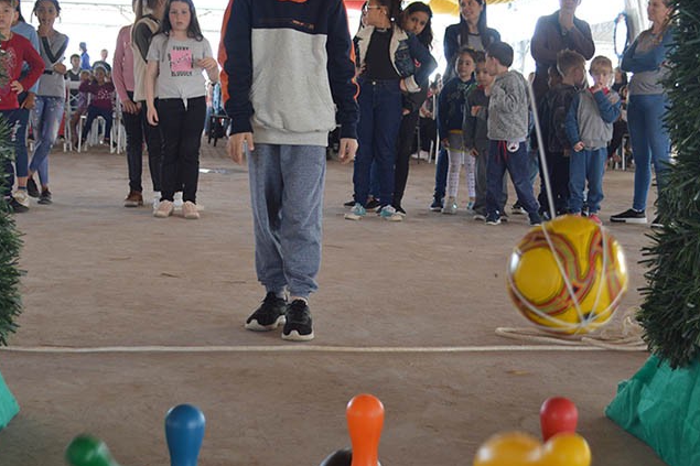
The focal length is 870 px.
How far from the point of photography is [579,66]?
236 inches

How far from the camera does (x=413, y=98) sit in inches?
272

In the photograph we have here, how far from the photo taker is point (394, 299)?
4.07 m

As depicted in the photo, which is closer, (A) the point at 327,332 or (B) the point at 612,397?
(B) the point at 612,397

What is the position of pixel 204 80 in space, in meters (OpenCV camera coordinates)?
(-1.06, -1.10, 6.30)

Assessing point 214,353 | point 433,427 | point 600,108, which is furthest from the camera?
point 600,108

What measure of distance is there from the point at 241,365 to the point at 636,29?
16523mm

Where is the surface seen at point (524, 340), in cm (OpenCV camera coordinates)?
(68, 42, 338)

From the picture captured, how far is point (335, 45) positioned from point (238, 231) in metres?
2.88

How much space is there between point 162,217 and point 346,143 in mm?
3510

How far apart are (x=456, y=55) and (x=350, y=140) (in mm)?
4142

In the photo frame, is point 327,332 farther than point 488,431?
Yes

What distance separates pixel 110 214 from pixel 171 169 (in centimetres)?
62

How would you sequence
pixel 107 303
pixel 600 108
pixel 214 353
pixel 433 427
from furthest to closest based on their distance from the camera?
1. pixel 600 108
2. pixel 107 303
3. pixel 214 353
4. pixel 433 427

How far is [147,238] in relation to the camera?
18.3 feet

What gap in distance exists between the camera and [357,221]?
22.2 ft

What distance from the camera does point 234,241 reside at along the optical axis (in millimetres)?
5589

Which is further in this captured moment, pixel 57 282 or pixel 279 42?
pixel 57 282

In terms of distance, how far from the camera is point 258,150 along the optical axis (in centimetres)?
334

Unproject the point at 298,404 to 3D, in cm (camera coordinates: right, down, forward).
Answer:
(-15, 51, 258)

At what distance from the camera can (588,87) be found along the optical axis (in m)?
6.67

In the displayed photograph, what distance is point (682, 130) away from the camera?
2.24 m

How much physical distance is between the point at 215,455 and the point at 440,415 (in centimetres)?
70
